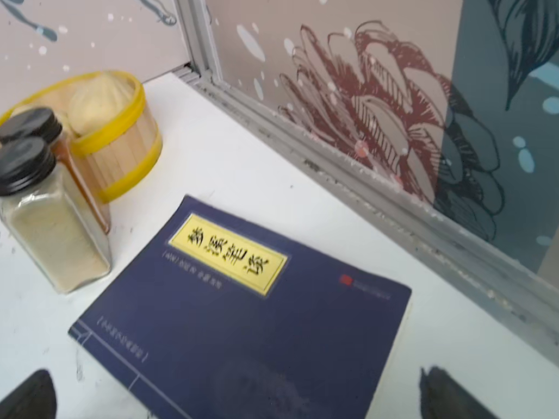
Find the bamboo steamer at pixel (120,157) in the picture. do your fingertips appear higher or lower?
Lower.

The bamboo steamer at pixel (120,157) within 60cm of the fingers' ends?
Yes.

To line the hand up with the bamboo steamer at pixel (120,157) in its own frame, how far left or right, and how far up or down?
Left 11.4cm, down 4.9cm.

